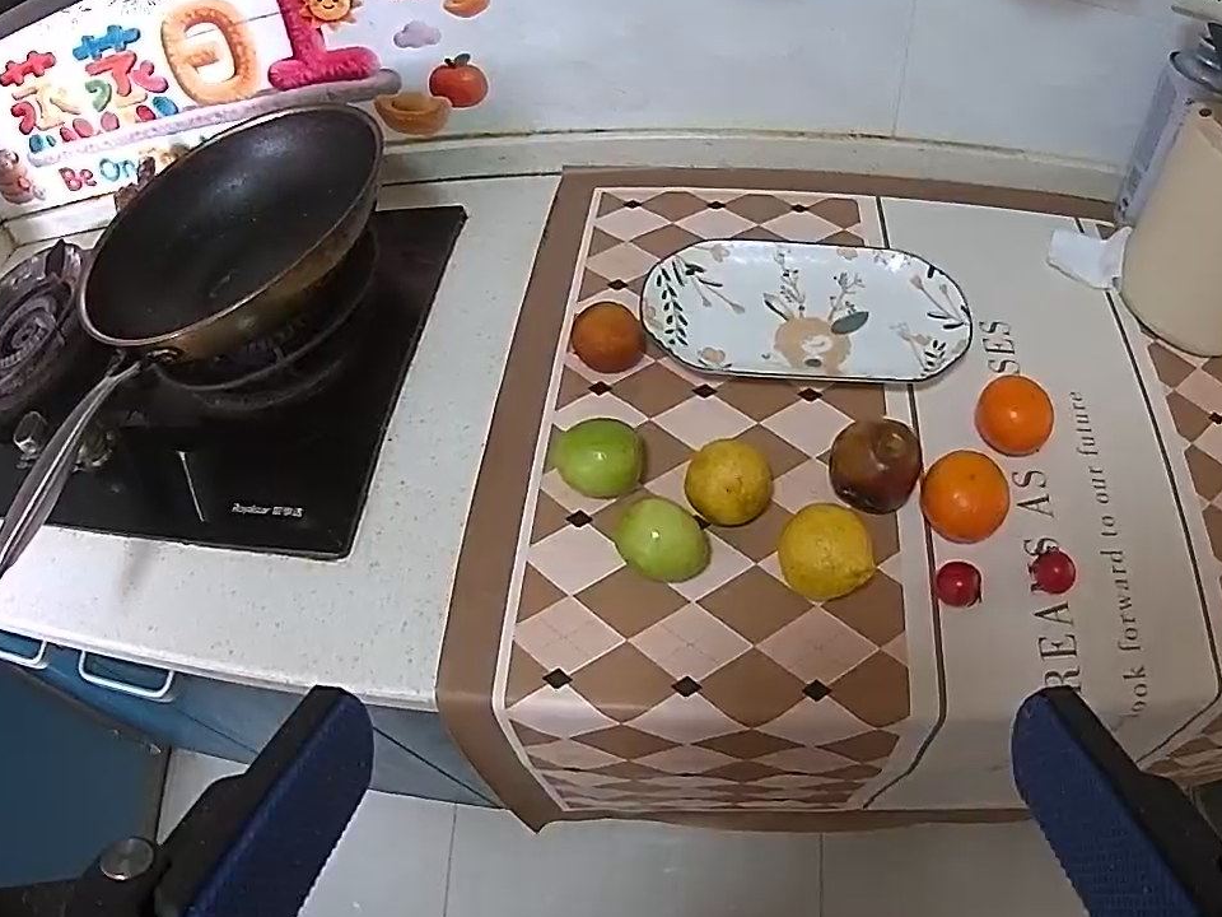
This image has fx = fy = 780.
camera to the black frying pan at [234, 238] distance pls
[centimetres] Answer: 65.3 cm
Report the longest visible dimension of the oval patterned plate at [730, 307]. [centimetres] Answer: 27.8 cm
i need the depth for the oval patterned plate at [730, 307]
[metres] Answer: 0.658 m
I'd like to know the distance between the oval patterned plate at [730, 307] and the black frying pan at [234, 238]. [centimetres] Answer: 48.9 cm
